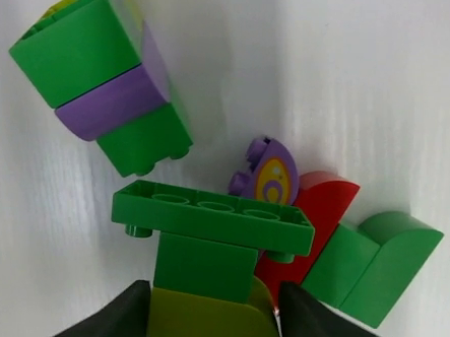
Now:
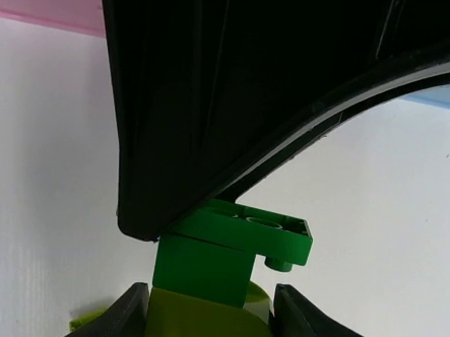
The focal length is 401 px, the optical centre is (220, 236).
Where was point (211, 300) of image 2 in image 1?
moved
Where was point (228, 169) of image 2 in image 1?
moved
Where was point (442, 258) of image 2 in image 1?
out of view
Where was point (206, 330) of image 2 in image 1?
moved
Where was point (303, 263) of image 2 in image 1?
moved
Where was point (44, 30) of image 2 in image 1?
out of view
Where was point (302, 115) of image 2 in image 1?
moved
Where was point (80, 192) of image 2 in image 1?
out of view
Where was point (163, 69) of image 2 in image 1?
moved
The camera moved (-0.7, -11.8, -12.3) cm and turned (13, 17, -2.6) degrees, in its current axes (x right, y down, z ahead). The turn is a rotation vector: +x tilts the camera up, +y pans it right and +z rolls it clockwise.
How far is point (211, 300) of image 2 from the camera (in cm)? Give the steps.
In image 1: it moved, so can't triangulate
Estimated depth ≈ 13.1 cm
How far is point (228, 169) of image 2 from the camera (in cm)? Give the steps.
In image 1: it moved, so can't triangulate
Estimated depth ≈ 10.2 cm
